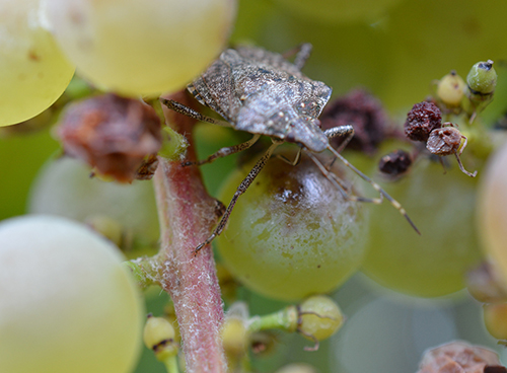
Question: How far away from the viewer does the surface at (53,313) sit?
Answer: Approx. 5.2 centimeters.

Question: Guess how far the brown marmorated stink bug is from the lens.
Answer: Approx. 8.1 centimeters.

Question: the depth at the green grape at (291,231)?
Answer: Approx. 6.9 centimeters.

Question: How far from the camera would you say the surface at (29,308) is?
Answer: Approx. 5.2 centimeters.

